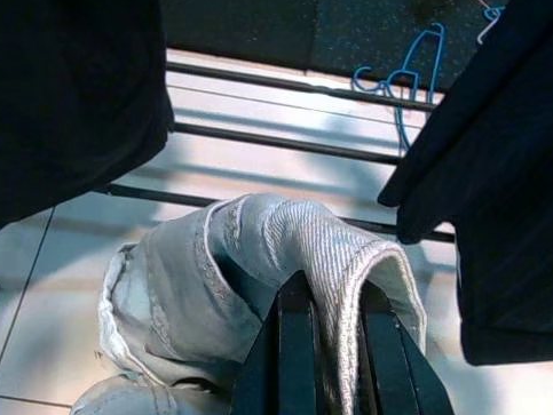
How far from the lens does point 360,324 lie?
0.079 meters

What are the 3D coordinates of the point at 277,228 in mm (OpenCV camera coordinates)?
(0, 5, 107)

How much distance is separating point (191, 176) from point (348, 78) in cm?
33.8

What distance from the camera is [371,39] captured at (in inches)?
34.08

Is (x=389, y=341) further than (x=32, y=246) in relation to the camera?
No

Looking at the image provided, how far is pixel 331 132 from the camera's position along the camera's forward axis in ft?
2.603

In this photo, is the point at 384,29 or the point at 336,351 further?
the point at 384,29

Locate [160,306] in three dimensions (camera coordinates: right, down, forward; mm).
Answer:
(-50, 43, 195)

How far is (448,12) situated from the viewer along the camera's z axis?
0.907 m

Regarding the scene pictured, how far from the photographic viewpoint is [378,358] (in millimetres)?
73

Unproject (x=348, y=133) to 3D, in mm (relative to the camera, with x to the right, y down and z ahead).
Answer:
(125, -127, 791)

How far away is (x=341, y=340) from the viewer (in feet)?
0.246

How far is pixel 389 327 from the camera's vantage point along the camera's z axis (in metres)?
0.080

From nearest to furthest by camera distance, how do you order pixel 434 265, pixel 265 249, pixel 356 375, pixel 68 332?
pixel 356 375 < pixel 265 249 < pixel 68 332 < pixel 434 265

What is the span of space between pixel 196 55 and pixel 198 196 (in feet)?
0.922

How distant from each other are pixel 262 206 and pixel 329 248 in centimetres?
3.4

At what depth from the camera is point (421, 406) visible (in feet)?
0.222

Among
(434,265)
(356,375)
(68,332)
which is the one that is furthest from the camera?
(434,265)

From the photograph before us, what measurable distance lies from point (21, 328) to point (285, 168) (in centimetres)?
46.0

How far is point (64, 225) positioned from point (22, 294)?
0.116 meters

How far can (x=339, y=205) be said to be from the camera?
749mm

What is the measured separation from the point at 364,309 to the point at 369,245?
0.46 inches

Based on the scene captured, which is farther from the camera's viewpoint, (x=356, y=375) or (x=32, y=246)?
(x=32, y=246)
